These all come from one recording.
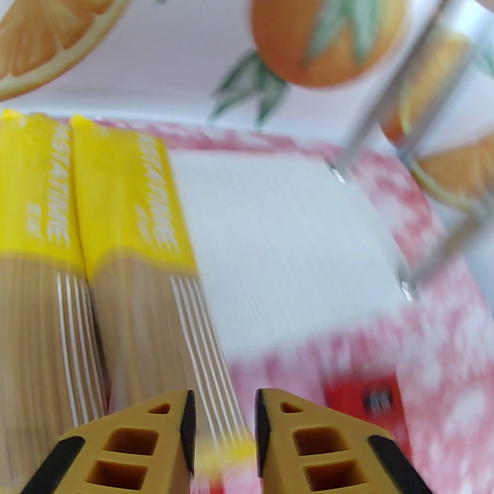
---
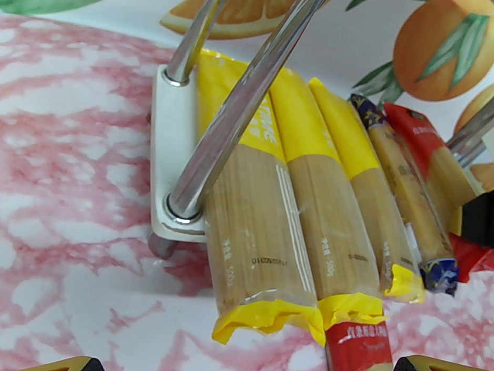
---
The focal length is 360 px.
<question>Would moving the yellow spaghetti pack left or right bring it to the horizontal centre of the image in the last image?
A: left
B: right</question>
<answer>A</answer>
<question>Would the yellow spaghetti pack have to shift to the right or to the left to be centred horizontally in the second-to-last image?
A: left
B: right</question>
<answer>B</answer>
